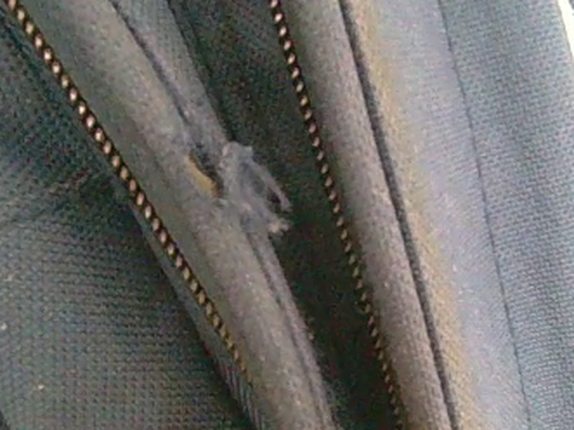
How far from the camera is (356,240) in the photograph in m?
0.078

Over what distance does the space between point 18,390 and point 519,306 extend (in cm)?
6.9

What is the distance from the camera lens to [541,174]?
0.096 metres

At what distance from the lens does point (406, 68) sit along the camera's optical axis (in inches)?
3.15

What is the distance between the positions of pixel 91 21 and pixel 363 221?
35 millimetres

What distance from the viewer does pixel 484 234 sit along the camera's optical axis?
0.306ft

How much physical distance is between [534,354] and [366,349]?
2.9 cm

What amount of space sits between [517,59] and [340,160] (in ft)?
0.114

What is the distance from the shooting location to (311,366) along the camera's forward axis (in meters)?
0.076

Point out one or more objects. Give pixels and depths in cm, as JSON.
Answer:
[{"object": "open zip", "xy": [287, 104], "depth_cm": 8.2}]

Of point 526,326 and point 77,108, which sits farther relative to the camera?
point 526,326

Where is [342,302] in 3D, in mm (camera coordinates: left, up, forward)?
(-7, -12, 88)

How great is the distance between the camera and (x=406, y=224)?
0.077m

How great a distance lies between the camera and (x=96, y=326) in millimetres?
85

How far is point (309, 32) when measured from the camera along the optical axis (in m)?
0.073

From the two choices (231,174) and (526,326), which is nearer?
(231,174)

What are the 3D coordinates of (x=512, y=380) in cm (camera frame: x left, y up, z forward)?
(-3.3, -2.4, 9.6)
